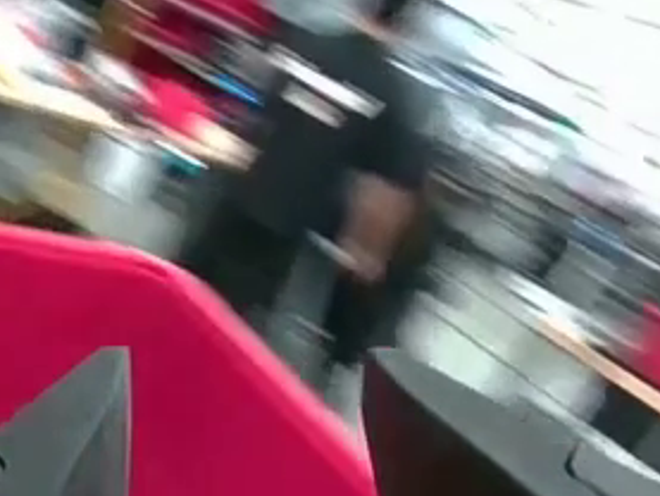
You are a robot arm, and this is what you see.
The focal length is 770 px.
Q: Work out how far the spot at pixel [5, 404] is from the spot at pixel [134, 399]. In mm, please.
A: 113 millimetres
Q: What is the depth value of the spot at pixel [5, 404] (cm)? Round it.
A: 63 centimetres
